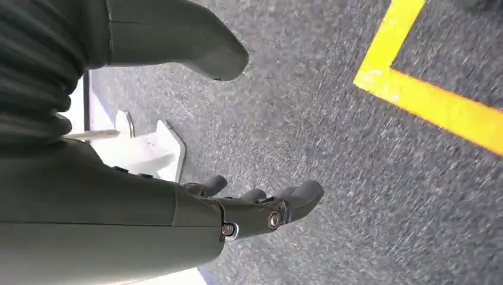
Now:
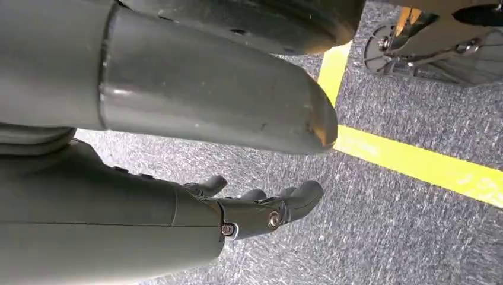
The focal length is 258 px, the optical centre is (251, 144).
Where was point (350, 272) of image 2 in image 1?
[375, 232]
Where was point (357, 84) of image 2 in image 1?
[439, 22]
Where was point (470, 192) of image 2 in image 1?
out of view
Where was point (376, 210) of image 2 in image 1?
[422, 175]
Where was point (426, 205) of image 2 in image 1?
[489, 179]
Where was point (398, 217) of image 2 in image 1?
[448, 187]
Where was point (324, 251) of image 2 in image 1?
[349, 208]
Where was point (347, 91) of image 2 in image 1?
[422, 30]
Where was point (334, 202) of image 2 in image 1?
[373, 159]
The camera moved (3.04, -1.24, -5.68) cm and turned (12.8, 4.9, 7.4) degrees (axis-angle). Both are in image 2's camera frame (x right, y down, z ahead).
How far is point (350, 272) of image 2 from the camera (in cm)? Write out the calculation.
Same point in image 1: (375, 232)
Lens distortion: small
With the camera's turn undone = (375, 232) rotated by (-12.8, -4.9, -7.4) degrees = (374, 280)
Shift in x = 374 − 350 = 24 px
Pixels from centre = 374 − 251 = 123 px
Depth = (focal length × move right − pixels from centre × move ahead) / shift = (258 × 3.04 − 123 × (-5.68)) / 24 = (784.32 − (-698.64)) / 24 = 1482.96 / 24 = 61.8 cm
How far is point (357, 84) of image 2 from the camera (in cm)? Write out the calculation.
Same point in image 1: (439, 22)
Lens distortion: small
With the camera's turn undone = (439, 22) rotated by (-12.8, -4.9, -7.4) degrees = (383, 73)
Shift in x = 383 − 357 = 26 px
Pixels from centre = 383 − 251 = 132 px
Depth = (focal length × move right − pixels from centre × move ahead) / shift = (258 × 3.04 − 132 × (-5.68)) / 26 = (784.32 − (-749.76)) / 26 = 1534.08 / 26 = 59.0 cm
